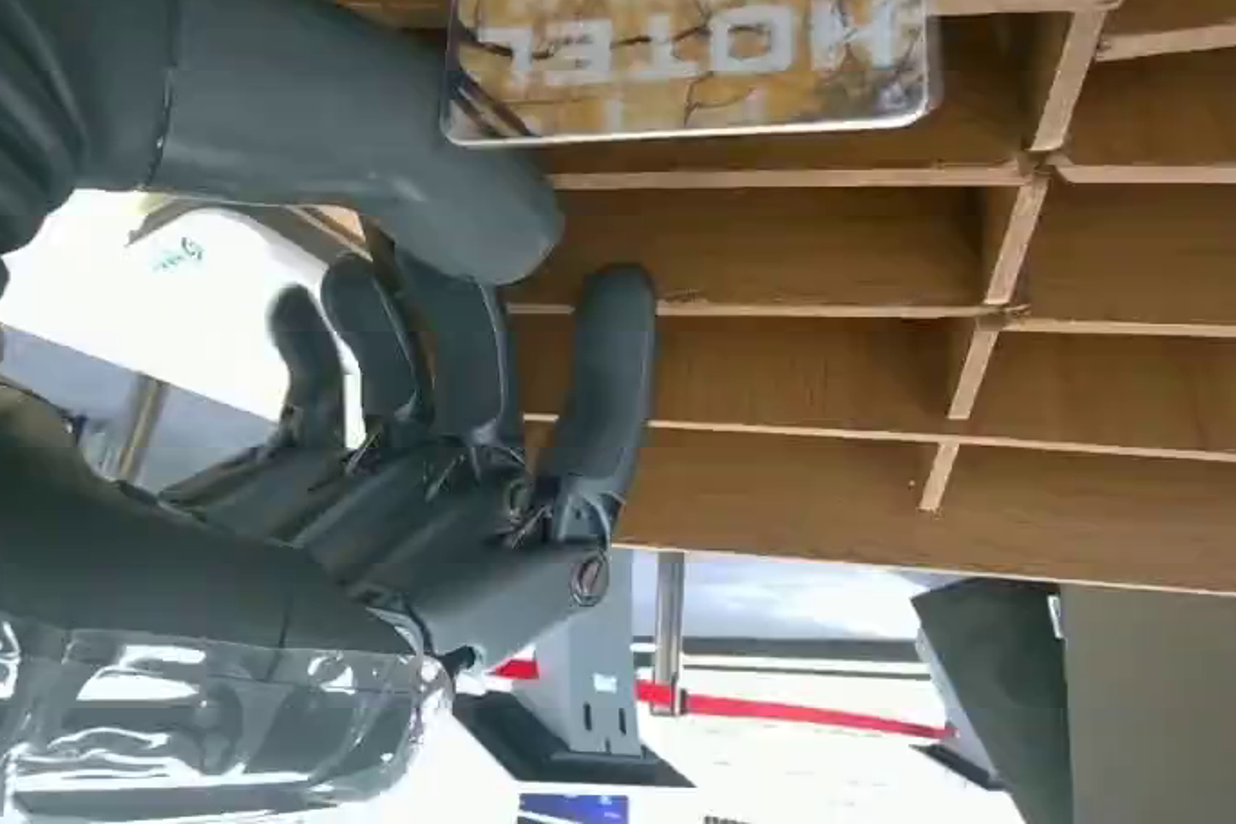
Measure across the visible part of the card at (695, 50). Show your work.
Physical size ≈ 5.8 cm
Edges: (447, 50), (934, 50)
Size in pixels = 934 - 447 = 487 px
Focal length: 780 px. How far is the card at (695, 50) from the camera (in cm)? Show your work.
Depth = focal length * physical size / size in pixels = 780 * 5.8 / 487 = 9.3 cm
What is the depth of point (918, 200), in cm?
13.0
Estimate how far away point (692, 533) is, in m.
0.167
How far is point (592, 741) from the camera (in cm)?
144.0
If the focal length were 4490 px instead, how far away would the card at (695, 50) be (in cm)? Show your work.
Depth = focal length * physical size / size in pixels = 4490 * 5.8 / 487 = 53.5 cm
